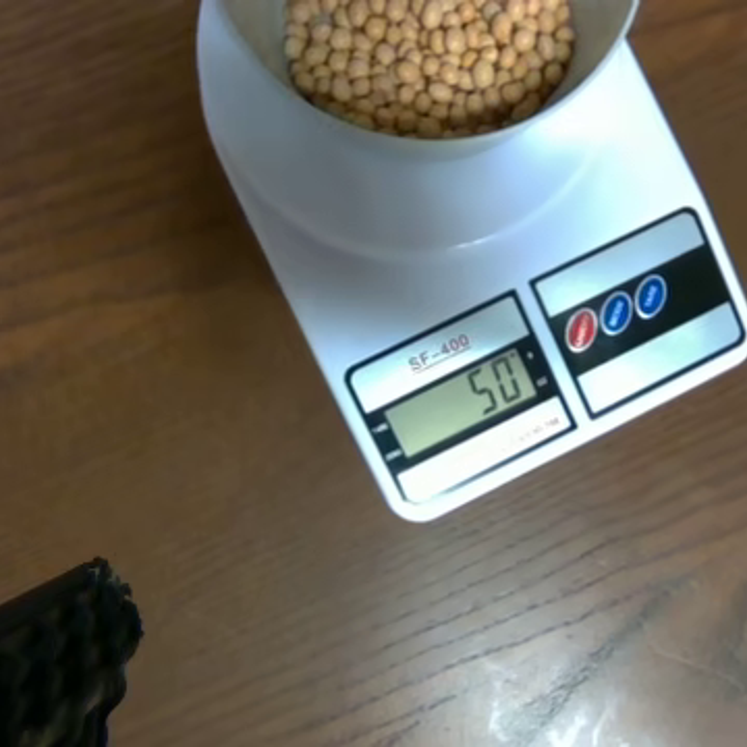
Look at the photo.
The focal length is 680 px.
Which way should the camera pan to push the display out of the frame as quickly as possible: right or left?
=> left
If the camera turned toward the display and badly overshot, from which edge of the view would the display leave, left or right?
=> left
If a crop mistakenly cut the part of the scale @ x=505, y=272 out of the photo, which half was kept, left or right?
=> left
